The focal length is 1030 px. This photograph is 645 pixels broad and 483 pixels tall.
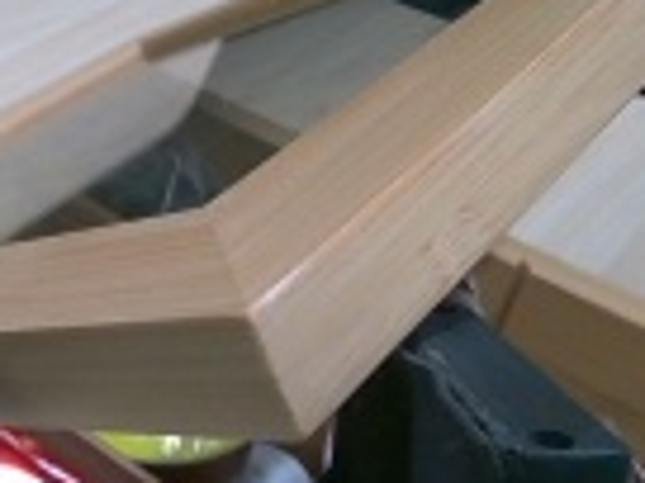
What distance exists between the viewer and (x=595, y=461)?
7.4cm

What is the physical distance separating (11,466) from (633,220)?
333mm

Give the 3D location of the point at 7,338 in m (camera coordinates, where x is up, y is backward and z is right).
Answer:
(-0.009, -0.092, -0.029)

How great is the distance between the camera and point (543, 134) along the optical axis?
11.4 centimetres

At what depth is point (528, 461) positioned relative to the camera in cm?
7.3

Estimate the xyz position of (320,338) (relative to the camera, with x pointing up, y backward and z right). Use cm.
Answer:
(-0.8, -8.6, -0.1)

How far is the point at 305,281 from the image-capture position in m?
0.085

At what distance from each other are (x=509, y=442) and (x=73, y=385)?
0.039 meters

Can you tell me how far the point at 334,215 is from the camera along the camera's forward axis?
92mm

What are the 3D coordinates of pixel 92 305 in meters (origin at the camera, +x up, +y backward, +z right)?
(-0.006, -0.091, -0.021)

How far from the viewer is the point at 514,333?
1.108 ft

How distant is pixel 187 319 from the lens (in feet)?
0.272

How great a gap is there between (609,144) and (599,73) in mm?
416

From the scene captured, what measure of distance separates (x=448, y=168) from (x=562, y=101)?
0.91 inches

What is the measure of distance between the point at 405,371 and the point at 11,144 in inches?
10.02

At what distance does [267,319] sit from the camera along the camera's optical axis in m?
0.082

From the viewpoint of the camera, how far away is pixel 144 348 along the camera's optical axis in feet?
0.282
